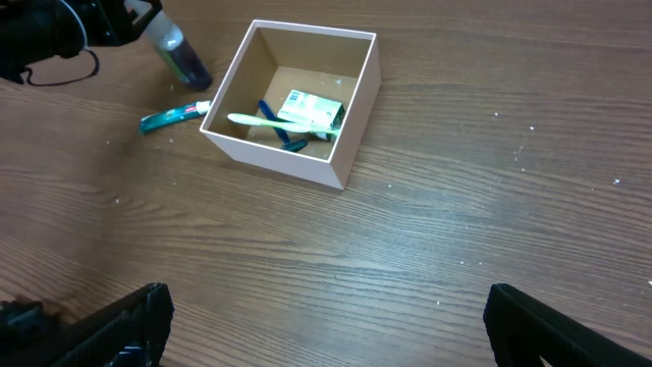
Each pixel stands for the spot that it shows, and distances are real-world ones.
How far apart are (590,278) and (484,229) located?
0.391ft

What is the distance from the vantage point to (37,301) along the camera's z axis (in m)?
0.518

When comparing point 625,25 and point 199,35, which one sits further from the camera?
point 199,35

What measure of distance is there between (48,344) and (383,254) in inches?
15.44

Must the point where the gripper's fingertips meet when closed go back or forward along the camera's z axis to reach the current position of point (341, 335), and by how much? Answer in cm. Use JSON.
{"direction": "forward", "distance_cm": 31.1}

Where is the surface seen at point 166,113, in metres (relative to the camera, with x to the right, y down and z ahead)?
(-0.271, -0.118, 0.569)

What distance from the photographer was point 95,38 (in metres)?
0.408

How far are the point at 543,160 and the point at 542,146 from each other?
0.066 ft

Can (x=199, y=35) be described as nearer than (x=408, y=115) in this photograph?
No

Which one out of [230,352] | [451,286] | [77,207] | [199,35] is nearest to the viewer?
[451,286]

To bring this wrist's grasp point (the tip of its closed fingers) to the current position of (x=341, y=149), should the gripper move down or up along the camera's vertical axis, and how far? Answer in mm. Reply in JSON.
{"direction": "up", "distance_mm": 75}

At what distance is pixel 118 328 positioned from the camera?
7.4 cm

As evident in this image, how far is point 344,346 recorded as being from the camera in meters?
0.401

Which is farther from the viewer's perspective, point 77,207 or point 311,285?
point 77,207

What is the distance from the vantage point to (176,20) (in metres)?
0.672

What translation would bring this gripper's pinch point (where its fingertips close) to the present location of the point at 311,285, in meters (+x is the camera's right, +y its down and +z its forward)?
(-0.016, 0.102, 0.339)

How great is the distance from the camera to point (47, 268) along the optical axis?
0.534 m

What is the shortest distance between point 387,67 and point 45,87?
710 millimetres

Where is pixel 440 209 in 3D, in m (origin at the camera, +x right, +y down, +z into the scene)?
(0.153, 0.036, 0.430)

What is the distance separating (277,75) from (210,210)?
0.250 m

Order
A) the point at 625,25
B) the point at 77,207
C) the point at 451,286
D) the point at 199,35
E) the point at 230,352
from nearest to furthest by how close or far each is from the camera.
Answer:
the point at 451,286
the point at 230,352
the point at 625,25
the point at 77,207
the point at 199,35

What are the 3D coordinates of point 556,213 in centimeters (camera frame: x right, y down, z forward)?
(28.4, 3.8, 39.8)

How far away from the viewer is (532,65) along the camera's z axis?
470 mm

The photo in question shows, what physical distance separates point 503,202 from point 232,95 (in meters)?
0.392

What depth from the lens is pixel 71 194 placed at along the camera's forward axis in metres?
0.576

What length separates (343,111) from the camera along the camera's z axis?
499 mm

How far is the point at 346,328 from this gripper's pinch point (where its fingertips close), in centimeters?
34.6
